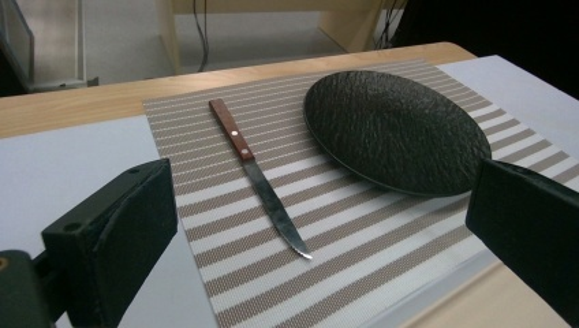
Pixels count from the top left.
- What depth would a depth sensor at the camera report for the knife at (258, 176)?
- ~271 millimetres
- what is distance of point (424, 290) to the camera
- ~221 millimetres
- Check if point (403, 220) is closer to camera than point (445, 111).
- Yes
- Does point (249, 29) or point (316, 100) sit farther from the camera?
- Point (249, 29)
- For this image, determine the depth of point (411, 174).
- ~289 millimetres
